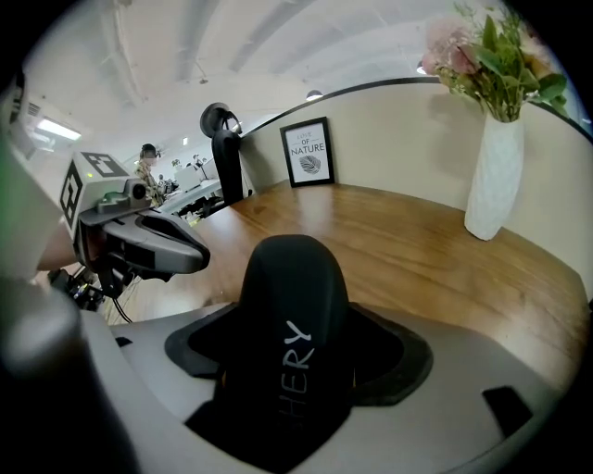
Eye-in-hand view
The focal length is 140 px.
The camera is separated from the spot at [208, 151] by 360 centimeters.
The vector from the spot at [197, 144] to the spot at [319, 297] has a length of 527 centimeters.
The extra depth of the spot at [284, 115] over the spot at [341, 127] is 11 centimeters.
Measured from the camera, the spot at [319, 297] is 8 centimeters away.
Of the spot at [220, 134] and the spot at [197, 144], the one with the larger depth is the spot at [197, 144].
